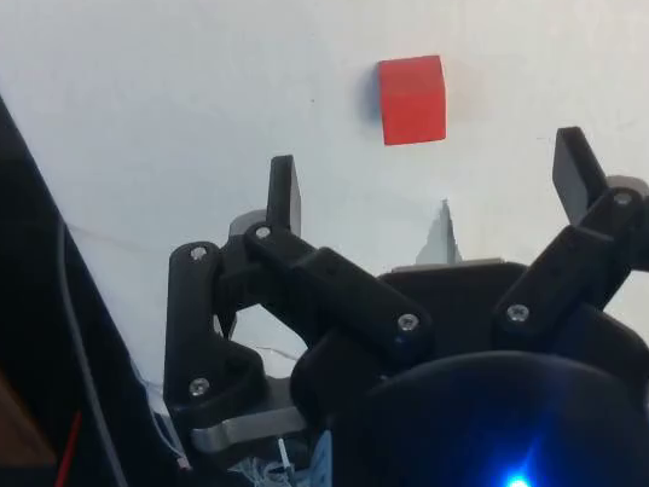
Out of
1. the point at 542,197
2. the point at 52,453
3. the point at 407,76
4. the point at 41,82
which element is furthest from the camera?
the point at 52,453

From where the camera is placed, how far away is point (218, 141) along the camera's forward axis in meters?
0.66

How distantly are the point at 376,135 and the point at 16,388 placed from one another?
0.81 meters

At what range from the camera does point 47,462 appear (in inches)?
45.03

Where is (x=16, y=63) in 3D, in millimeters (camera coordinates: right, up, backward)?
(-250, 146, -609)

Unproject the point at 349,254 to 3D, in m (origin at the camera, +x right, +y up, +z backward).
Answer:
(0.026, -0.011, -0.751)

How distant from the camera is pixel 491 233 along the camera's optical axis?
729 mm

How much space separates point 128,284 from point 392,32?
1.327 ft

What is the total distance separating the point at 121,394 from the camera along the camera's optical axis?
3.939 ft

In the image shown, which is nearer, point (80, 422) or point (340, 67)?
point (340, 67)

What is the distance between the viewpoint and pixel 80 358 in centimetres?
71.7

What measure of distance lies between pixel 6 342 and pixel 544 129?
0.99 m

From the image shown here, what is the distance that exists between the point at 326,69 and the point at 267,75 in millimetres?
49

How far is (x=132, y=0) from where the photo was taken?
565 mm

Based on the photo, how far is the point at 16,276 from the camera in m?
1.36

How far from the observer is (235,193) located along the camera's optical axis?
0.70 meters

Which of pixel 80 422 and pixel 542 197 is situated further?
pixel 80 422

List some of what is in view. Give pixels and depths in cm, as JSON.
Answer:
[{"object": "red cube", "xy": [411, 98], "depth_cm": 56.0}]
